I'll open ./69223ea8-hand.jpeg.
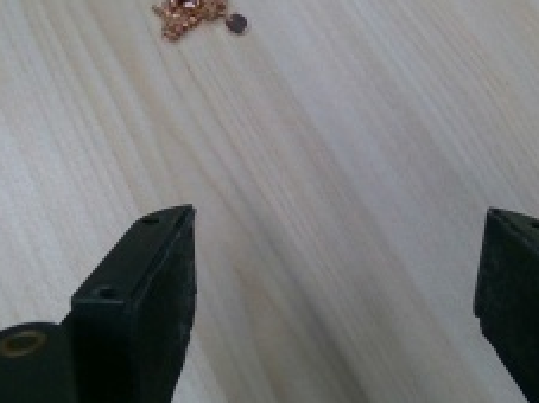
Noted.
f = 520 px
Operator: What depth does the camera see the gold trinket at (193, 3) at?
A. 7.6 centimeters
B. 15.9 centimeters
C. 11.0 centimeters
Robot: B
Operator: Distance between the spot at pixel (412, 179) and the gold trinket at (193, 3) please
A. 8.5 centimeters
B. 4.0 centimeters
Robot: A
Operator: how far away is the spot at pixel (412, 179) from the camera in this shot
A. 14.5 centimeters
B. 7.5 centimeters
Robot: A
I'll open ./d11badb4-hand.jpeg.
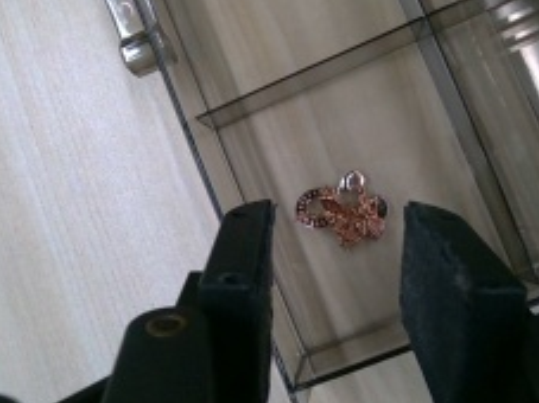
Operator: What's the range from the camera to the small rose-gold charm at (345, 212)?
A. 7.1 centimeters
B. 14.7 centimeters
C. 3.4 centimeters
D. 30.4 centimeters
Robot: B
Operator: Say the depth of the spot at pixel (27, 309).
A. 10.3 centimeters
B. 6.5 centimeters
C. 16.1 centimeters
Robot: C
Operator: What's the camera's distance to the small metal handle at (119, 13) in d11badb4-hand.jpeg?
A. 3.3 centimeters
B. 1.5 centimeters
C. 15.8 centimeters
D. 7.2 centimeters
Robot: C
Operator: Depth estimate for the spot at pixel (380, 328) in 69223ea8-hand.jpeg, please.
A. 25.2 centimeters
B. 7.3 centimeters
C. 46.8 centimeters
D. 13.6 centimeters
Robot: D
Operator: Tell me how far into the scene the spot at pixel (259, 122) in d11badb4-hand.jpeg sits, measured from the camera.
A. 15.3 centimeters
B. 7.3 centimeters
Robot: A
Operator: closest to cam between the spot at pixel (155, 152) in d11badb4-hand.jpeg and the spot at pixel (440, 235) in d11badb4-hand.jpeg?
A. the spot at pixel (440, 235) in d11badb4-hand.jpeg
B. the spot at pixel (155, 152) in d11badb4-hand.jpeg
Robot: A
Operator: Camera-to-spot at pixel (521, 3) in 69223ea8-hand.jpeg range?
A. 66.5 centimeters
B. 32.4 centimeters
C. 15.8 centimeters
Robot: C
